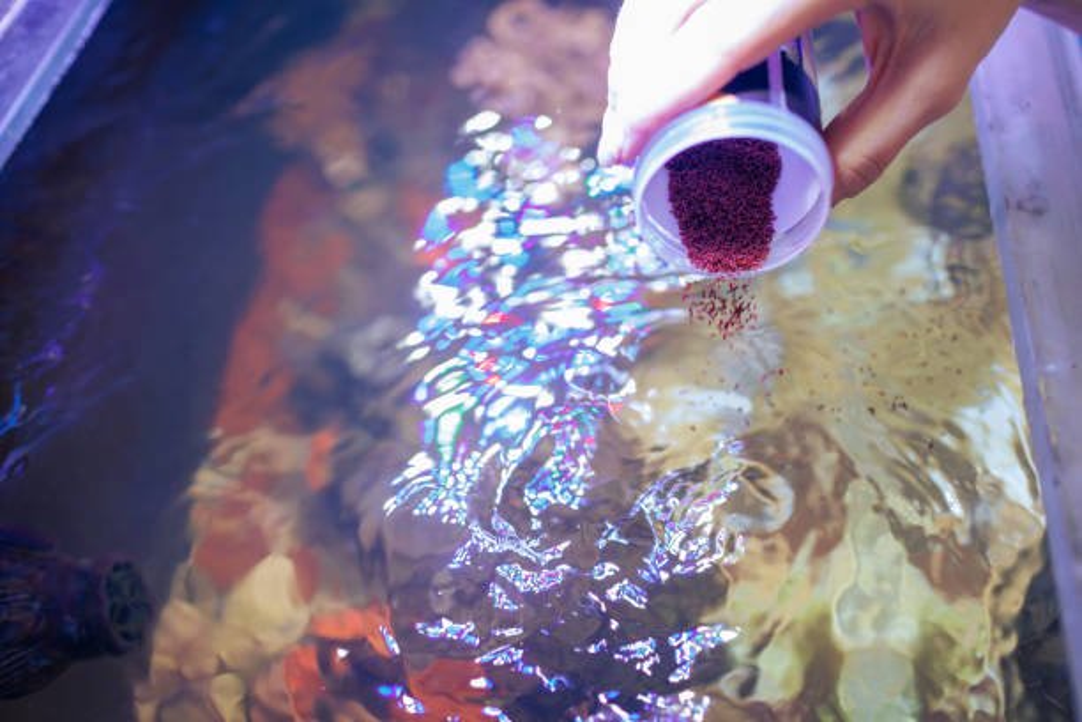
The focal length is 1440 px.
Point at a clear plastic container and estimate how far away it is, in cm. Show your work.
Location: (759, 117)
Edge pixels: (653, 246), (817, 91)
Span in the image = sqrt((817 - 653)^2 + (246 - 91)^2) = 226 px
True span ≈ 6.6 cm
Distance from the camera = focal length * true span / span in the image = 1440 * 6.6 / 226 = 42.1 cm
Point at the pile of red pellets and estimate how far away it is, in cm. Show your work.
Location: (725, 202)
Edge pixels: (723, 275), (727, 138)
Span in the image = sqrt((727 - 723)^2 + (275 - 138)^2) = 137 px
True span ≈ 4.2 cm
Distance from the camera = focal length * true span / span in the image = 1440 * 4.2 / 137 = 44.1 cm
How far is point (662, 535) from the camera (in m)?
0.523
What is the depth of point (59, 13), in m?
0.629
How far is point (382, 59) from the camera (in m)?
0.633
